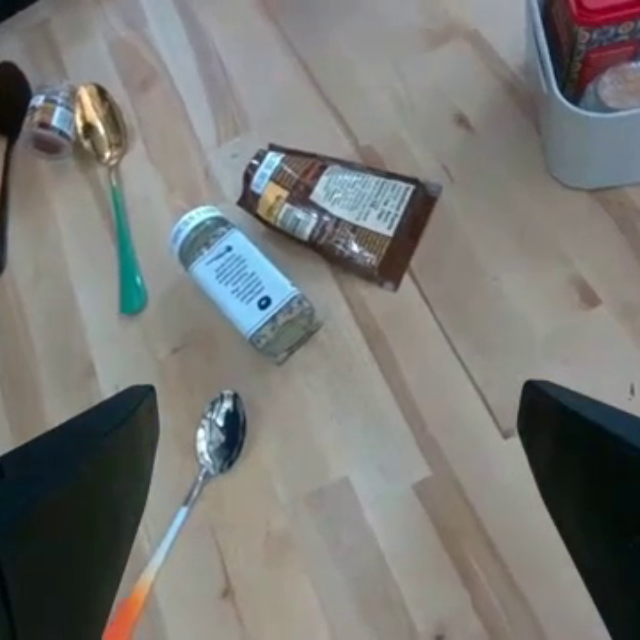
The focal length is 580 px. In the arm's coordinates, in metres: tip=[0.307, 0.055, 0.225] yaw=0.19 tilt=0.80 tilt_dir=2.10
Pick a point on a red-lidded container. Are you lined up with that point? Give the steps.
Red-lidded container: at (598, 29)
Spot straight below the gripper: (457, 499)
Error right in the picture ≈ 0.102 m
Error up in the picture ≈ 0.230 m
Picture right, in the arm's axes = (cos(yaw), sin(yaw)) = (cos(0.19), sin(0.19)) = (0.982, 0.189)
Picture up, in the arm's axes = (-sin(yaw), cos(yaw)) = (-0.189, 0.982)
Move = error right * picture right + error up * picture up = 0.102 * (0.982, 0.189) + 0.230 * (-0.189, 0.982) = (0.057, 0.245) m
Target = tip + move = (0.307, 0.055) + (0.057, 0.245) = (0.364, 0.300) m
Length of the move = sqrt(0.057^2 + 0.245^2) = 0.252 m
Lined up (within 0.02 m)? 0.252 >= 0.02, so no
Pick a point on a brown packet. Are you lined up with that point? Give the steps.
Brown packet: at (349, 207)
Spot straight below the gripper: (457, 499)
Error right in the picture ≈ -0.050 m
Error up in the picture ≈ 0.188 m
Picture right, in the arm's axes = (cos(yaw), sin(yaw)) = (cos(0.19), sin(0.19)) = (0.982, 0.189)
Picture up, in the arm's axes = (-sin(yaw), cos(yaw)) = (-0.189, 0.982)
Move = error right * picture right + error up * picture up = -0.050 * (0.982, 0.189) + 0.188 * (-0.189, 0.982) = (-0.085, 0.175) m
Target = tip + move = (0.307, 0.055) + (-0.085, 0.175) = (0.222, 0.230) m
Length of the move = sqrt((-0.085)^2 + 0.175^2) = 0.195 m
Lined up (within 0.02 m)? 0.195 >= 0.02, so no
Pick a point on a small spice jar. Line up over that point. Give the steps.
Small spice jar: at (258, 299)
Spot straight below the gripper: (457, 499)
Error right in the picture ≈ -0.099 m
Error up in the picture ≈ 0.112 m
Picture right, in the arm's axes = (cos(yaw), sin(yaw)) = (cos(0.19), sin(0.19)) = (0.982, 0.189)
Picture up, in the arm's axes = (-sin(yaw), cos(yaw)) = (-0.189, 0.982)
Move = error right * picture right + error up * picture up = -0.099 * (0.982, 0.189) + 0.112 * (-0.189, 0.982) = (-0.118, 0.091) m
Target = tip + move = (0.307, 0.055) + (-0.118, 0.091) = (0.189, 0.146) m
Length of the move = sqrt((-0.118)^2 + 0.091^2) = 0.149 m
Lined up before the move (within 0.02 m)? 0.149 >= 0.02, so no
